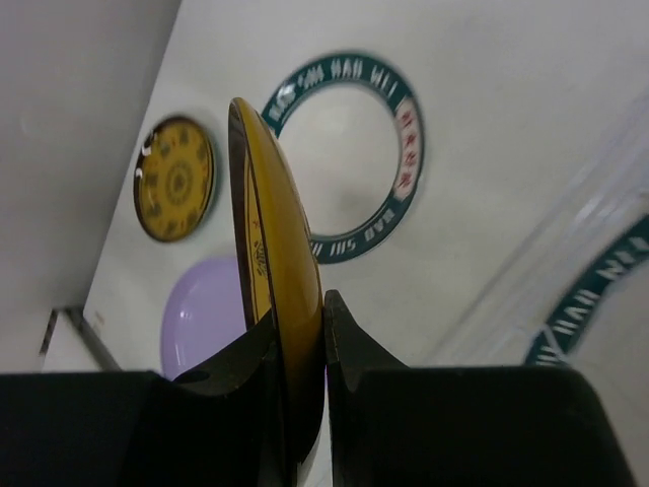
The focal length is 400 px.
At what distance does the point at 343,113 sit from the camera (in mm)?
344

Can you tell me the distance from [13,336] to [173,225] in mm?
399

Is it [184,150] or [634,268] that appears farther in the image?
[184,150]

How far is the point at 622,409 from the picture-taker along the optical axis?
23.8 cm

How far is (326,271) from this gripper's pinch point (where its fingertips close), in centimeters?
21.1

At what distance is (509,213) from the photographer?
277 millimetres

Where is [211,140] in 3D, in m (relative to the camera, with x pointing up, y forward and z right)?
(0.120, 0.452, -0.130)

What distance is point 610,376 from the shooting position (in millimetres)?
242

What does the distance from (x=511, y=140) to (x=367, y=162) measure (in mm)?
109

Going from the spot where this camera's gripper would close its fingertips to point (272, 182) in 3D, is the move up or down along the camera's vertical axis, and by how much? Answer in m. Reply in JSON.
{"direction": "up", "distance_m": 0.038}

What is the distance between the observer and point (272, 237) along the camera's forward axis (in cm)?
10.9

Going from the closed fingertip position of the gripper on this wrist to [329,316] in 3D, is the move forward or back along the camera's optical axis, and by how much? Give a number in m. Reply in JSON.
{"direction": "back", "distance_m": 0.036}

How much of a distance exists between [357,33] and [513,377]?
1.220 ft

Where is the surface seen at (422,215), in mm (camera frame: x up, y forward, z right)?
(24, 312, 75)

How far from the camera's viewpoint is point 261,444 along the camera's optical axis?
69mm

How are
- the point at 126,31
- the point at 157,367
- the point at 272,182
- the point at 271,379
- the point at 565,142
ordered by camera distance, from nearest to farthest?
the point at 271,379 → the point at 272,182 → the point at 565,142 → the point at 157,367 → the point at 126,31

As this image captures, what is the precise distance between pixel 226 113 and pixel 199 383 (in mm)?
420

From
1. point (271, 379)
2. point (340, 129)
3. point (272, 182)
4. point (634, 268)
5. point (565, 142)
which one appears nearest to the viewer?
point (271, 379)

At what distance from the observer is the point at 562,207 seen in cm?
25.9

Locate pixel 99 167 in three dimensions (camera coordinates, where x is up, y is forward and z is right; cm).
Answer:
(12.0, 61.0, -34.8)

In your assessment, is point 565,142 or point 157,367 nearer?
point 565,142

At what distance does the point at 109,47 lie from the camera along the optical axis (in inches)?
21.28

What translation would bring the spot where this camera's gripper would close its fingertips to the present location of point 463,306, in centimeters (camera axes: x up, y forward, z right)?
(-2.5, 14.4, 10.6)

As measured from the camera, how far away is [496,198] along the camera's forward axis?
0.925 ft

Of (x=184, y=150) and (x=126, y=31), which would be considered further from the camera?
(x=126, y=31)

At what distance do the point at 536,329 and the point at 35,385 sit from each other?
28.7 centimetres
